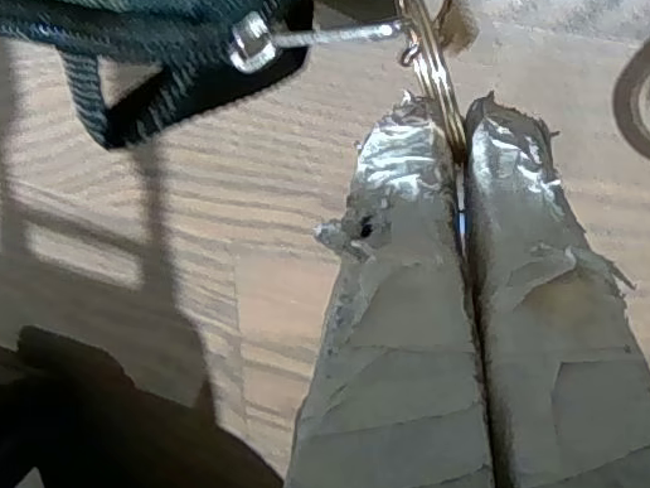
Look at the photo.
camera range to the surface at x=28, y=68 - 40 centimetres
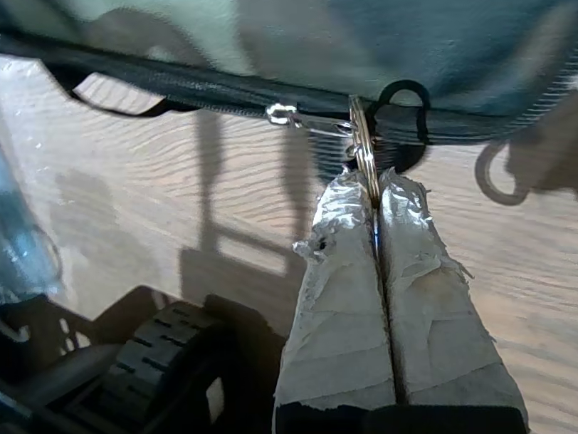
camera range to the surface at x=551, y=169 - 26 centimetres
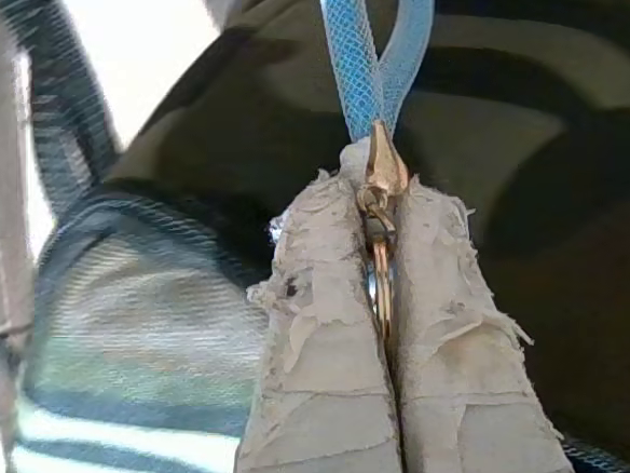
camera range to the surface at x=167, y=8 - 29 centimetres
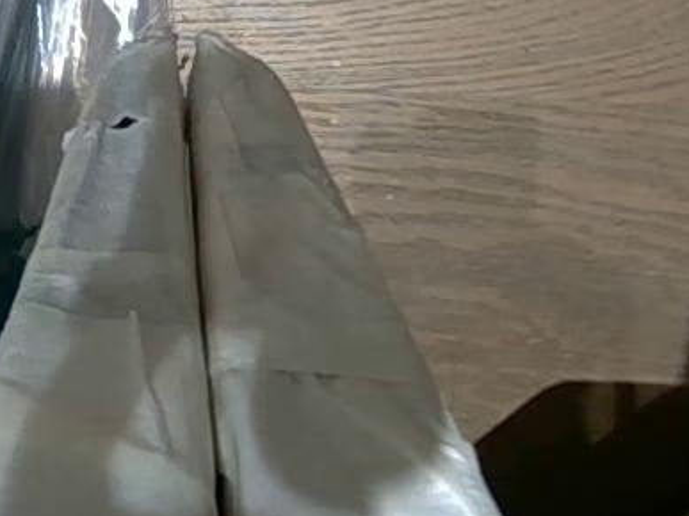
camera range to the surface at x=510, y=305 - 60 centimetres
